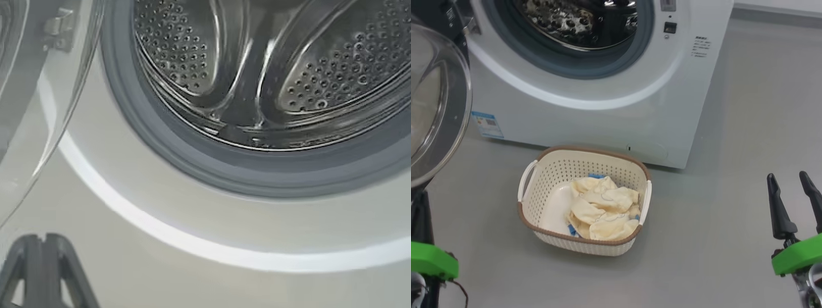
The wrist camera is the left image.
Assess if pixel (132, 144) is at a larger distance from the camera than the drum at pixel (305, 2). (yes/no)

No

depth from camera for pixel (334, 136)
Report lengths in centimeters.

51.3 cm

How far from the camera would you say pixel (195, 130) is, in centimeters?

52.4 cm

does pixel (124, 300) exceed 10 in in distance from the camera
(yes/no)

Yes

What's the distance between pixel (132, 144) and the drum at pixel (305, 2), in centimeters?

35.4 cm

